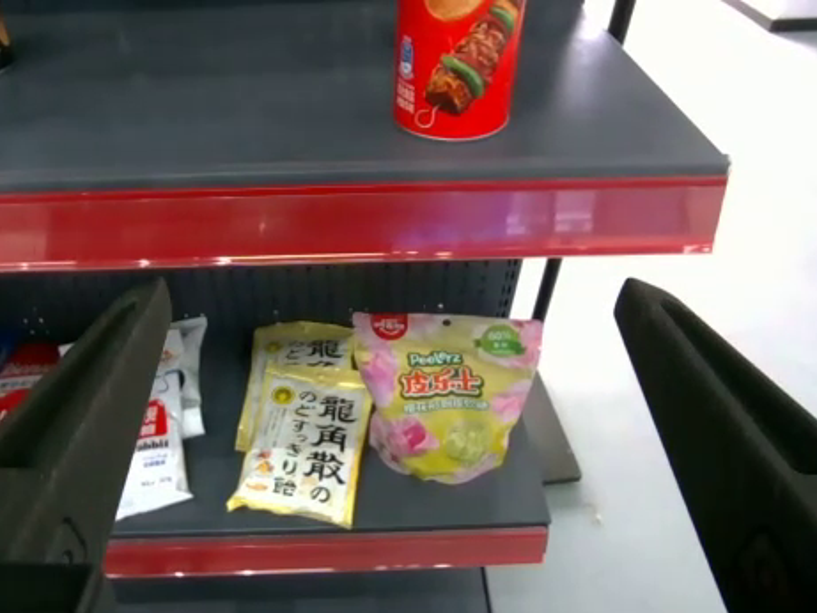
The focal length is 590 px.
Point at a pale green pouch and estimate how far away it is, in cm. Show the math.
Pixel: (463, 399)
Endpoints: (371, 394), (524, 404)
Span in the image = sqrt((524 - 371)^2 + (404 - 394)^2) = 153 px
Real span: about 15.3 cm
Depth = focal length * real span / span in the image = 590 * 15.3 / 153 = 59.0 cm
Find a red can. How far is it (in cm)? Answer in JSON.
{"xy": [456, 66], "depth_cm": 28.2}
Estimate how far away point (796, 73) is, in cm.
258.1
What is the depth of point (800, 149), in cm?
215.7
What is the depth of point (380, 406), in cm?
59.9
